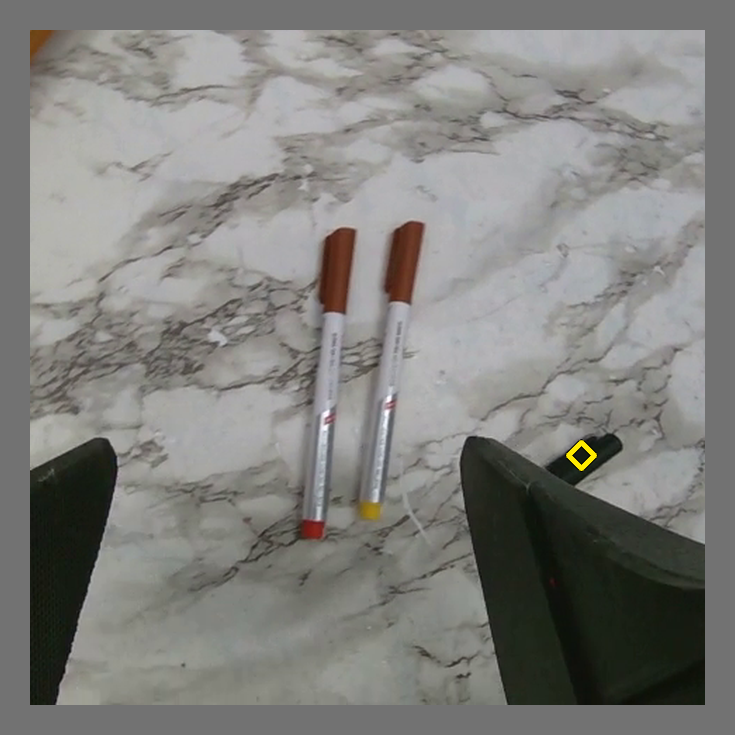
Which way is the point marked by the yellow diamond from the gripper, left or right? I'd say right.
